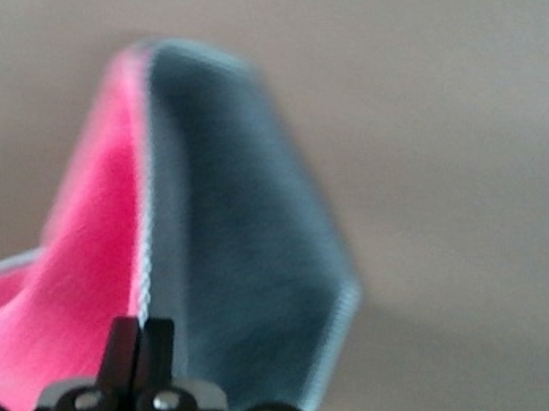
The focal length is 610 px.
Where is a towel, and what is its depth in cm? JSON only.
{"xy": [190, 220], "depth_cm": 22.8}
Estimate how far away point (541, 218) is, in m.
0.225
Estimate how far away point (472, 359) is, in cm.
24.1
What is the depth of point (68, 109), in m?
0.254
